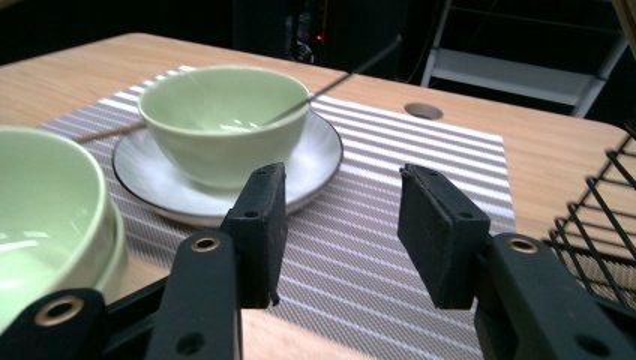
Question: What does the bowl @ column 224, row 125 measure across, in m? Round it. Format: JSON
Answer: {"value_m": 0.10}

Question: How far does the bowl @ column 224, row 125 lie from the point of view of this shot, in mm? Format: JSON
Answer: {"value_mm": 294}

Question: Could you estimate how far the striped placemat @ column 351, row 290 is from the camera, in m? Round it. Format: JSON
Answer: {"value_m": 0.20}

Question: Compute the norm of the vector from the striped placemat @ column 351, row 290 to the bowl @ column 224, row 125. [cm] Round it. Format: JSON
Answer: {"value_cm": 18}

